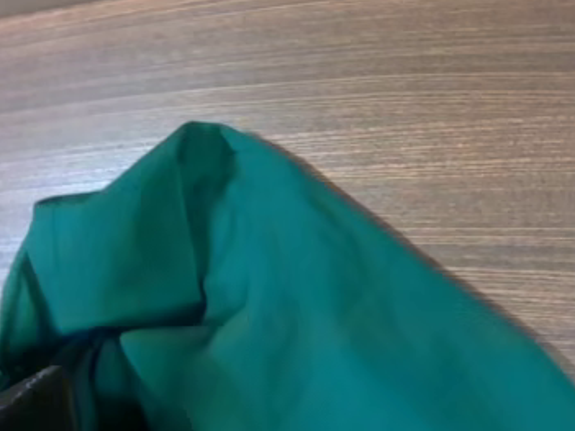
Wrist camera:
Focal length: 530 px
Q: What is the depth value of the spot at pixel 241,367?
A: 32.6 cm
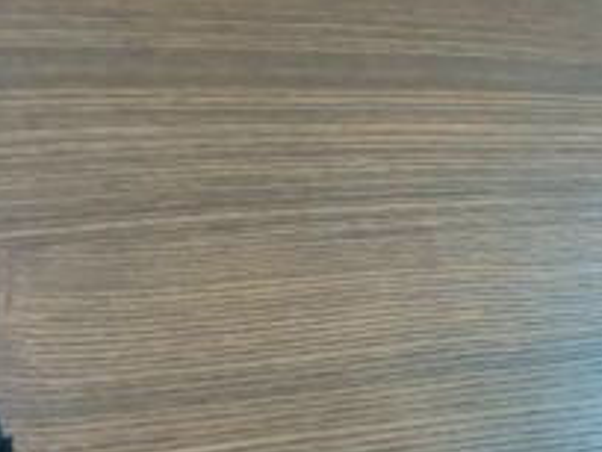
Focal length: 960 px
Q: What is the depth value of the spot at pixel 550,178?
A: 34.9 cm
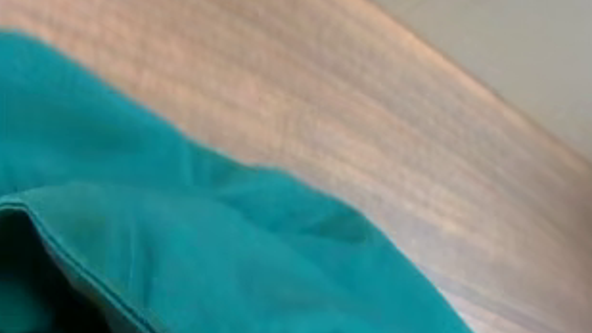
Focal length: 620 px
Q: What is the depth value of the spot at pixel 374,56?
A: 53.2 cm
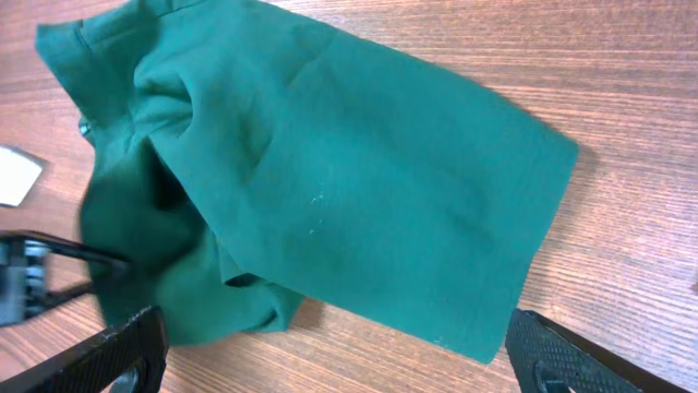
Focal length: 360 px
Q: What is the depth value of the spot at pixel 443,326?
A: 23.5 cm
